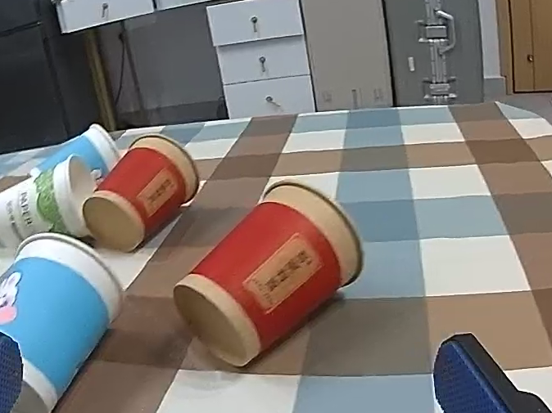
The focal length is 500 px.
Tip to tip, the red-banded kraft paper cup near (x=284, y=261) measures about 10.0 centimetres.
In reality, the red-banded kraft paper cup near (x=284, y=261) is 5.9 centimetres wide.
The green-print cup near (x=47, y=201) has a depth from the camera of 39.4 centimetres.
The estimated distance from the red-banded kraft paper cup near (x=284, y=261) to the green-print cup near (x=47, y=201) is 23.3 centimetres.
